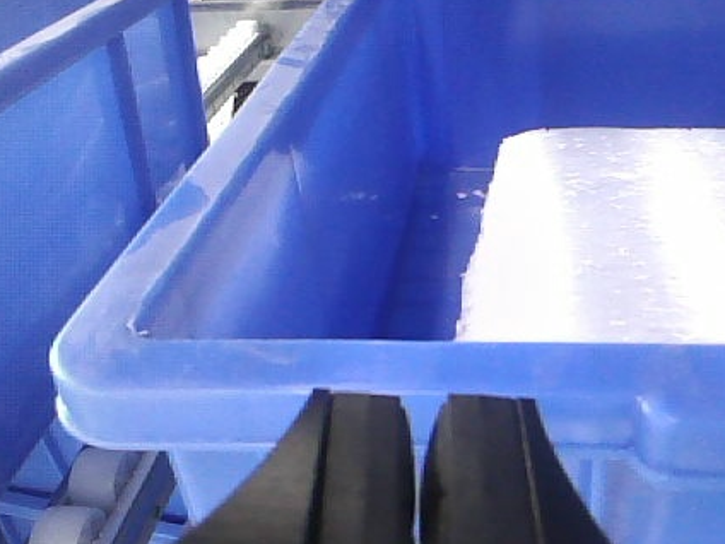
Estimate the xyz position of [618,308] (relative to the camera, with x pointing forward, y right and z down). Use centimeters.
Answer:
(31.6, 9.6, 1.4)

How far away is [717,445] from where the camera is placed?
13.5cm

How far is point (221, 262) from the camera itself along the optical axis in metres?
0.227

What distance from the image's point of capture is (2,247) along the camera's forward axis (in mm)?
371

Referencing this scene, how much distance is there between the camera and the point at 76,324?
0.179 metres

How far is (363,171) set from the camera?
0.428m

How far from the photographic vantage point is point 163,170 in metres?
0.543

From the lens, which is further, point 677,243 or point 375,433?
point 677,243

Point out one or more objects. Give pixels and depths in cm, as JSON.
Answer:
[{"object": "blue crate", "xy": [587, 390], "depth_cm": 13.7}, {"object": "white foam slab", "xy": [724, 235], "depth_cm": 36.0}]

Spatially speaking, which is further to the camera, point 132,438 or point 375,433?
point 132,438

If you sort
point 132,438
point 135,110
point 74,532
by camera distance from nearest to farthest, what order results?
point 132,438, point 74,532, point 135,110

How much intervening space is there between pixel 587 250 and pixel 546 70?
9.95 inches

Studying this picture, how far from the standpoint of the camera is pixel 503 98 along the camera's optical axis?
1.936ft

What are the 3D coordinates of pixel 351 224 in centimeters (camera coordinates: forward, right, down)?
(40.2, -0.5, -2.2)

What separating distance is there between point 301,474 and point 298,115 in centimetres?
22.8

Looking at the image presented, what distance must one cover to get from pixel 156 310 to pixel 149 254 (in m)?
0.024

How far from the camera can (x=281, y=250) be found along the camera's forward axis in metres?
0.285

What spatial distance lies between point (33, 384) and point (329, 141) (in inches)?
6.93
